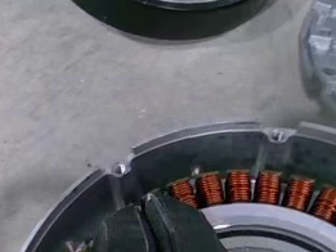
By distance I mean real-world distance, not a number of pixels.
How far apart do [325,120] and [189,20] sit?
49mm

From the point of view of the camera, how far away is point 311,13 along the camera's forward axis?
0.499ft

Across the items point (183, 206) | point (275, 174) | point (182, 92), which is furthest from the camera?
point (182, 92)

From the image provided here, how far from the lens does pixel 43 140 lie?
14.2cm

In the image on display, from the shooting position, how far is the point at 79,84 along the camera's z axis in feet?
0.50

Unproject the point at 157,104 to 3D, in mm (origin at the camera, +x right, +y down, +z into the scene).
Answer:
(-3, -6, 150)

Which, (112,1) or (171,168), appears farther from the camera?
(112,1)

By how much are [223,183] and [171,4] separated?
62 mm

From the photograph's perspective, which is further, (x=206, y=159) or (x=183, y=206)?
(x=206, y=159)

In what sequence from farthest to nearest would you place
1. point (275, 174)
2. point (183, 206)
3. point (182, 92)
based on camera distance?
point (182, 92), point (275, 174), point (183, 206)

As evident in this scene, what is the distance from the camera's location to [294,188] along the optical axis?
120 mm

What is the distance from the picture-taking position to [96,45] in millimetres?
163

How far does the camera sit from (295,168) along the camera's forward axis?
0.410ft

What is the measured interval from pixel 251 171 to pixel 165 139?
0.02 metres

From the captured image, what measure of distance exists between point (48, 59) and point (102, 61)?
0.056ft

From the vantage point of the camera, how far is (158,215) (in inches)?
3.55

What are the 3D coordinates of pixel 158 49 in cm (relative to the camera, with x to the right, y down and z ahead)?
(-0.3, -2.4, 16.4)

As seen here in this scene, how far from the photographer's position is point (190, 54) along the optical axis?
0.533 feet

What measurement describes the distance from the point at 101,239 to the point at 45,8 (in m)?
0.11

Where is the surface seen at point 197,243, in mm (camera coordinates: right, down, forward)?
(4, 18, 77)

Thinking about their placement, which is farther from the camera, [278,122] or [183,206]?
[278,122]

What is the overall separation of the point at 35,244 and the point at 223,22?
94 millimetres

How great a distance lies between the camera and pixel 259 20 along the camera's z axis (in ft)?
0.57
